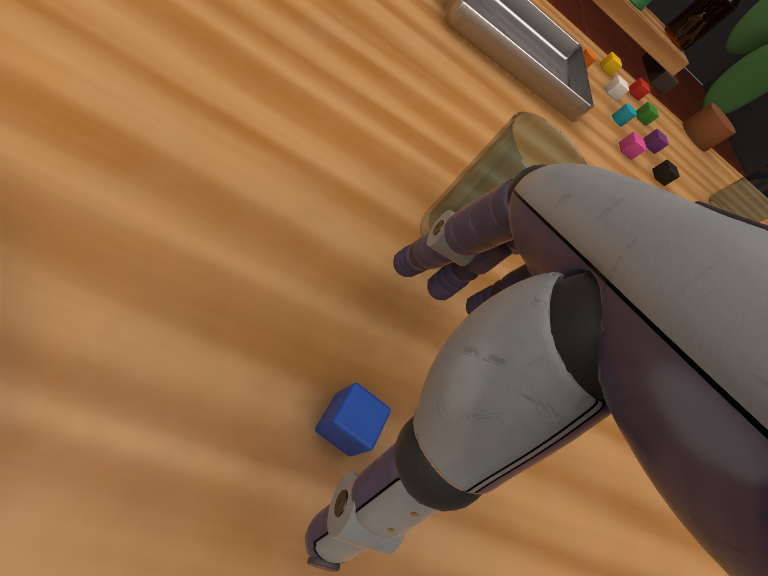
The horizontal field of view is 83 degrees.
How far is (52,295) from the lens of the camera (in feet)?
0.54

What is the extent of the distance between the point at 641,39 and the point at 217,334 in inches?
35.24

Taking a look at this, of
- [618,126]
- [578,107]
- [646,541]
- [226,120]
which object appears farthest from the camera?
[618,126]

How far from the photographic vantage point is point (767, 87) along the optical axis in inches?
59.34

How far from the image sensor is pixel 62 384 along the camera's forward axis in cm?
15.4

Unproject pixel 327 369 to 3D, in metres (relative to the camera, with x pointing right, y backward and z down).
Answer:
(-0.028, -0.210, 0.040)

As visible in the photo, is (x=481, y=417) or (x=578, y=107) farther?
(x=578, y=107)

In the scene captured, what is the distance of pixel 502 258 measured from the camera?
0.653ft

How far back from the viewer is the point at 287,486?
6.99 inches

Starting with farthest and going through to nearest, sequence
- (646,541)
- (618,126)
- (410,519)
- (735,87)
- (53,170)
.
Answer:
(735,87)
(618,126)
(646,541)
(53,170)
(410,519)

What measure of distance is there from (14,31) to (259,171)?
0.12m

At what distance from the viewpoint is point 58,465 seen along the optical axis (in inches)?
5.66

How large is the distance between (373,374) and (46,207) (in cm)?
16.1

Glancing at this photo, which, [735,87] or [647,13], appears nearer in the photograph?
[647,13]

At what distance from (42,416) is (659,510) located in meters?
0.35

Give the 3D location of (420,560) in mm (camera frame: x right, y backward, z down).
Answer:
(16, -193, 122)

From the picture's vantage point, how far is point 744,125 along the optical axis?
4.67 metres

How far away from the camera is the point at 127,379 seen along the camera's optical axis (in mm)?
165

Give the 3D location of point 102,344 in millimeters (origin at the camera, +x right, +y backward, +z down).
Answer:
(-108, -165, 22)

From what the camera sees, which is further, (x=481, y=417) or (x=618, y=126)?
(x=618, y=126)

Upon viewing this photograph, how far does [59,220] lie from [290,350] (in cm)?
10.9

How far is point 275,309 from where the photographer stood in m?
0.21

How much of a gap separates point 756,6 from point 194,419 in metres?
2.23
